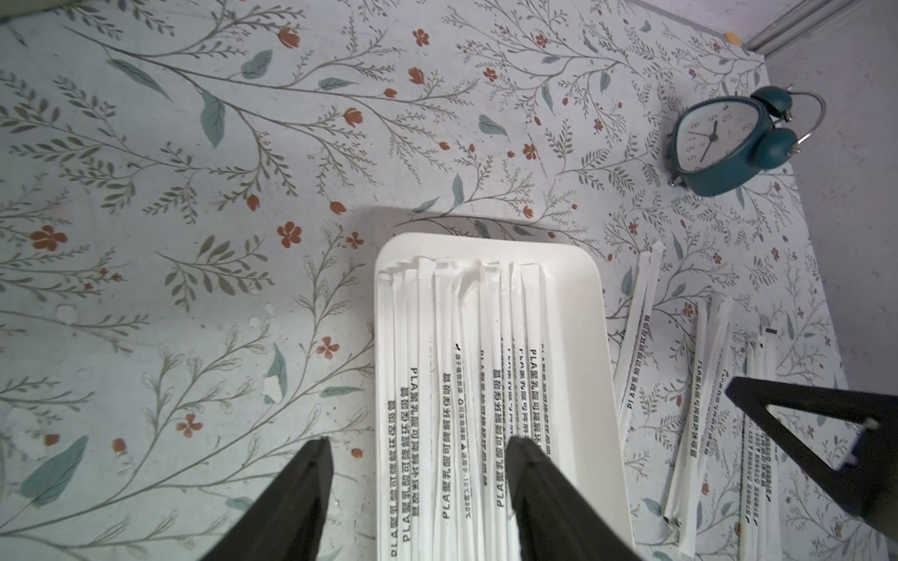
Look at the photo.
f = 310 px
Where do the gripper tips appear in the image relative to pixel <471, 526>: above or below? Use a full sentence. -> The gripper tips appear above pixel <471, 526> in the image.
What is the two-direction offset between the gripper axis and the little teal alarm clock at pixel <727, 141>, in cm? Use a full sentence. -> The in-plane displacement from the gripper axis to the little teal alarm clock at pixel <727, 141> amounts to 30.9cm right and 5.9cm up.
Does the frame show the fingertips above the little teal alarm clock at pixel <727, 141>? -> No.
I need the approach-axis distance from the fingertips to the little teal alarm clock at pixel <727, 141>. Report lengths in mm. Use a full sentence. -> The forward distance from the fingertips along the approach axis to the little teal alarm clock at pixel <727, 141> is 288mm.
